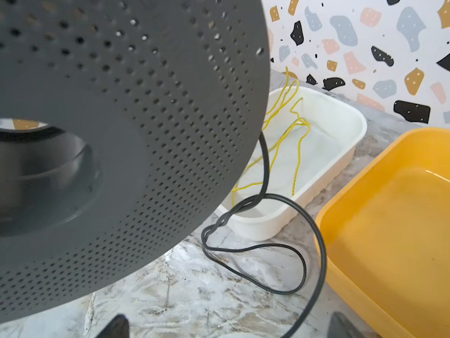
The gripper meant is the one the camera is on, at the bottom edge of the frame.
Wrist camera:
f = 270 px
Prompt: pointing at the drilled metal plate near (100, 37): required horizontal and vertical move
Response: left by 31 millimeters and up by 86 millimeters

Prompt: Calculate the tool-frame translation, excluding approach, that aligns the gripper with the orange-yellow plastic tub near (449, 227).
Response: right by 266 millimeters and down by 110 millimeters

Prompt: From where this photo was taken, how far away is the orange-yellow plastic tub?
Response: 321 millimeters

